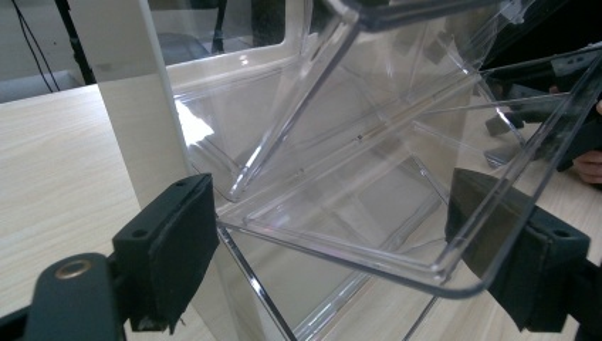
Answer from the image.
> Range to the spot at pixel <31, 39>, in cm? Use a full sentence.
The range from the camera to the spot at pixel <31, 39> is 120.7 centimetres.
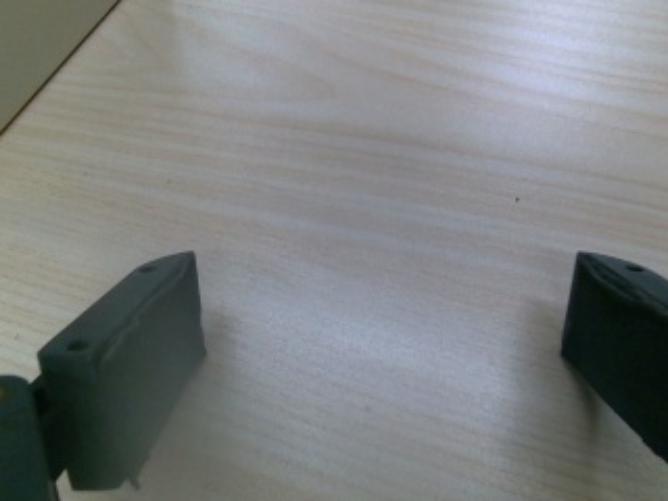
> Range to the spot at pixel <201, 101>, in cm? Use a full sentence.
The range from the camera to the spot at pixel <201, 101> is 14.9 centimetres.
